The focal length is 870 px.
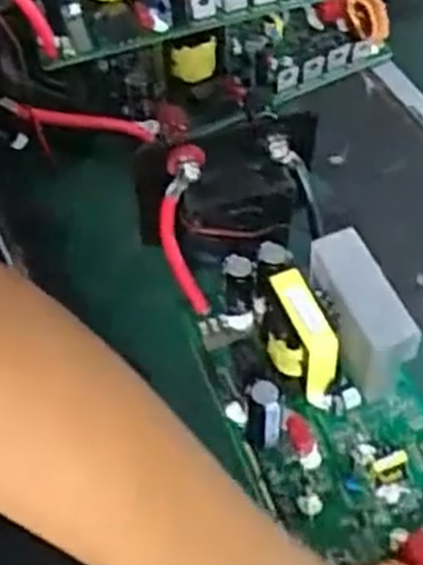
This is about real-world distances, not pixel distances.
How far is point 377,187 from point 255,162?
11.6 centimetres

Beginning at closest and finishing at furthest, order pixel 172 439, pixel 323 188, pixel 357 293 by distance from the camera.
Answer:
pixel 172 439, pixel 357 293, pixel 323 188

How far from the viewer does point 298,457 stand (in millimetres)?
427

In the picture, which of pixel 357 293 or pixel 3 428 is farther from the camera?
pixel 357 293

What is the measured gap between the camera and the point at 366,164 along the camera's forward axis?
1.796 ft

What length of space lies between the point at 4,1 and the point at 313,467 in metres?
0.30

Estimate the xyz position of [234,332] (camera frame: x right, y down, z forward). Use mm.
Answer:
(13, 26, 470)

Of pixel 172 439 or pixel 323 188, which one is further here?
pixel 323 188

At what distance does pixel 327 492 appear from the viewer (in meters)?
0.42

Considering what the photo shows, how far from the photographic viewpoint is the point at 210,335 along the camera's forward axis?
47.1 centimetres

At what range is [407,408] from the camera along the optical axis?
0.44 metres

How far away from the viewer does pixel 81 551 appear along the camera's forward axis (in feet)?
1.11

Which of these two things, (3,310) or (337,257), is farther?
(337,257)

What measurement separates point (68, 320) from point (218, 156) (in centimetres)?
14.2

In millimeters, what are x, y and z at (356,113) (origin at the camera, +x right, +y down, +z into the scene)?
(98, -114, 576)

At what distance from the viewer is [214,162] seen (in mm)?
453

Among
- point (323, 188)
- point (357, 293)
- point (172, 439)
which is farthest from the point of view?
point (323, 188)

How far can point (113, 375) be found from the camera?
0.34m

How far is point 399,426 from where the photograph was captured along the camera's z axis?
43.4 centimetres

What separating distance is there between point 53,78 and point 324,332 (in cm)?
23.1

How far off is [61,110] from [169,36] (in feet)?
0.27

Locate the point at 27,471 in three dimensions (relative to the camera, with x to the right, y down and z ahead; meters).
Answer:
(-0.068, 0.069, 0.330)

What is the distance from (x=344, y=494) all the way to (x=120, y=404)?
0.14 metres
